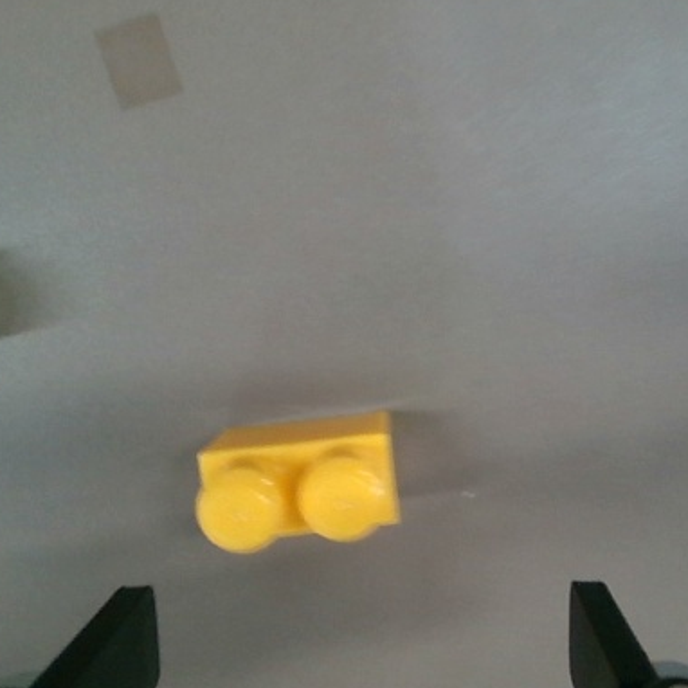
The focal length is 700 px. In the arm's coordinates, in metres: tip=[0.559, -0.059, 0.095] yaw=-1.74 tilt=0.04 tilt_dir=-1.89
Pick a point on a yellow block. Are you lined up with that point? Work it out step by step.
Yellow block: pixel (303, 481)
Going straight down, the gripper lands at: (371, 518)
Offset right in the picture ≈ -0.022 m
Offset up in the picture ≈ 0.009 m
Picture right, in the arm's axes = (cos(yaw), sin(yaw)) = (cos(-1.74), sin(-1.74)) = (-0.168, -0.986)
Picture up, in the arm's axes = (-sin(yaw), cos(yaw)) = (0.986, -0.168)
Move = offset right × picture right + offset up × picture up = -0.022 × (-0.168, -0.986) + 0.009 × (0.986, -0.168) = (0.013, 0.020) m
Goal = tip + move = (0.559, -0.059) + (0.013, 0.020) = (0.572, -0.039) m
Distance to move = √(0.013² + 0.020²) = 0.024 m
Lined up (within 0.02 m)? 0.024 ≥ 0.02, so no
